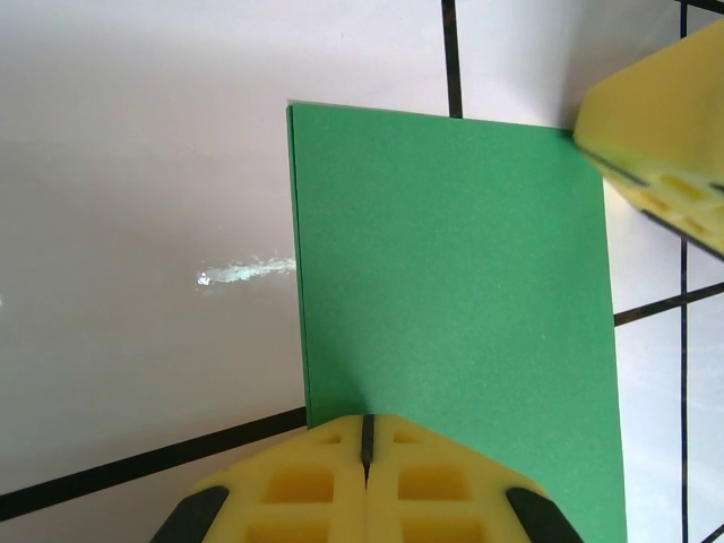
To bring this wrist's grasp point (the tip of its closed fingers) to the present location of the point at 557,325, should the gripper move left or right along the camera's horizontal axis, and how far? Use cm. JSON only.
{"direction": "right", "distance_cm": 5.4}

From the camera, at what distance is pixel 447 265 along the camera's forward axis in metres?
0.104

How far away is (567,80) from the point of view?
0.120 meters

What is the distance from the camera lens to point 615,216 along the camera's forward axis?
13.5cm

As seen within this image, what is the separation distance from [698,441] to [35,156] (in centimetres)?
22.0

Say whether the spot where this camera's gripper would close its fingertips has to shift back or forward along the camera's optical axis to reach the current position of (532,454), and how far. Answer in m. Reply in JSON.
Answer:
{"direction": "forward", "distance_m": 0.029}

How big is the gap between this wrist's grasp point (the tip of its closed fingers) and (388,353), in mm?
18

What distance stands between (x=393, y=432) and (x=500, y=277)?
5.1cm

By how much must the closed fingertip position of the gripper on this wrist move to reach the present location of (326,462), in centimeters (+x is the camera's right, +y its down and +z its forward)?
(-0.7, -0.4, -2.3)

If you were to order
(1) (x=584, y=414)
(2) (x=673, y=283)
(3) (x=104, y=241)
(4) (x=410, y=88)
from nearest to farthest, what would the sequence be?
(3) (x=104, y=241), (4) (x=410, y=88), (1) (x=584, y=414), (2) (x=673, y=283)

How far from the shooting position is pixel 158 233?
0.244ft

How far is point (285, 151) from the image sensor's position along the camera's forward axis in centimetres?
8.4

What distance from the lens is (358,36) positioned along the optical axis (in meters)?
0.089

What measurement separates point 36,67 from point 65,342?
41 mm

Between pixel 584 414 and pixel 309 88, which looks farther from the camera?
pixel 584 414

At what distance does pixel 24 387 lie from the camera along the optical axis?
0.218ft

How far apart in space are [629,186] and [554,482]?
0.086 m

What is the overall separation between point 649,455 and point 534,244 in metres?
0.095

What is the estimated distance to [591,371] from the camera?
0.133 metres

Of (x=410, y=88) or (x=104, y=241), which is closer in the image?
(x=104, y=241)

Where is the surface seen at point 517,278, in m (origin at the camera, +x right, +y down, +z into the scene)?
(0.041, 0.001, 0.116)

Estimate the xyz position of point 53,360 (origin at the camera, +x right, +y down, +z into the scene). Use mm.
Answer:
(-47, 13, 68)

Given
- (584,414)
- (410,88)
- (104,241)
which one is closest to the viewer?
(104,241)

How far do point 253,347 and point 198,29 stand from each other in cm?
5.6

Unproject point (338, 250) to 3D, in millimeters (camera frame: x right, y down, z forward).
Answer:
(-4, -5, 90)

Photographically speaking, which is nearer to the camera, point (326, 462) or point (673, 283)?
point (326, 462)

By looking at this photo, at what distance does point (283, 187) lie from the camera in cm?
8.4
